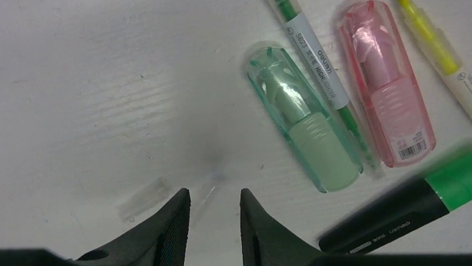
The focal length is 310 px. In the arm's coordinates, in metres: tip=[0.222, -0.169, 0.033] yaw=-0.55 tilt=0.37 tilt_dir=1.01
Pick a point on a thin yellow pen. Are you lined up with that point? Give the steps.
Thin yellow pen: at (438, 43)
Going straight down, the gripper lands at: (213, 175)
Error right in the image: about 0.101 m
Error up in the image: about 0.074 m
Image right, in the arm's axes = (cos(yaw), sin(yaw)) = (cos(-0.55), sin(-0.55)) = (0.853, -0.523)
Image up, in the arm's axes = (-sin(yaw), cos(yaw)) = (0.523, 0.853)
Move = error right * image right + error up * image up = 0.101 * (0.853, -0.523) + 0.074 * (0.523, 0.853) = (0.125, 0.010) m
New position = tip + move = (0.222, -0.169) + (0.125, 0.010) = (0.347, -0.159) m
Length of the move = sqrt(0.125^2 + 0.010^2) = 0.125 m
Lined up (within 0.02 m)? 0.125 >= 0.02, so no
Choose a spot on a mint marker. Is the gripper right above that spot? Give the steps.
Mint marker: at (303, 118)
Going straight down, the gripper lands at: (213, 175)
Error right in the image: about 0.043 m
Error up in the image: about 0.039 m
Image right, in the arm's axes = (cos(yaw), sin(yaw)) = (cos(-0.55), sin(-0.55)) = (0.853, -0.523)
Image up, in the arm's axes = (-sin(yaw), cos(yaw)) = (0.523, 0.853)
Move = error right * image right + error up * image up = 0.043 * (0.853, -0.523) + 0.039 * (0.523, 0.853) = (0.057, 0.011) m
New position = tip + move = (0.222, -0.169) + (0.057, 0.011) = (0.279, -0.158) m
Length of the move = sqrt(0.057^2 + 0.011^2) = 0.058 m
Lined up (within 0.02 m)? 0.058 >= 0.02, so no
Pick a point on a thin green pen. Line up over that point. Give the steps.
Thin green pen: at (307, 43)
Going straight down, the gripper lands at: (213, 175)
Error right in the image: about 0.041 m
Error up in the image: about 0.073 m
Image right, in the arm's axes = (cos(yaw), sin(yaw)) = (cos(-0.55), sin(-0.55)) = (0.853, -0.523)
Image up, in the arm's axes = (-sin(yaw), cos(yaw)) = (0.523, 0.853)
Move = error right * image right + error up * image up = 0.041 * (0.853, -0.523) + 0.073 * (0.523, 0.853) = (0.073, 0.041) m
New position = tip + move = (0.222, -0.169) + (0.073, 0.041) = (0.295, -0.128) m
Length of the move = sqrt(0.073^2 + 0.041^2) = 0.084 m
Lined up before moving (within 0.02 m)? 0.084 >= 0.02, so no
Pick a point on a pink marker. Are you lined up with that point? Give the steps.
Pink marker: at (384, 82)
Going straight down, the gripper lands at: (213, 175)
Error right in the image: about 0.078 m
Error up in the image: about 0.057 m
Image right, in the arm's axes = (cos(yaw), sin(yaw)) = (cos(-0.55), sin(-0.55)) = (0.853, -0.523)
Image up, in the arm's axes = (-sin(yaw), cos(yaw)) = (0.523, 0.853)
Move = error right * image right + error up * image up = 0.078 * (0.853, -0.523) + 0.057 * (0.523, 0.853) = (0.096, 0.008) m
New position = tip + move = (0.222, -0.169) + (0.096, 0.008) = (0.318, -0.161) m
Length of the move = sqrt(0.096^2 + 0.008^2) = 0.096 m
Lined up (within 0.02 m)? 0.096 >= 0.02, so no
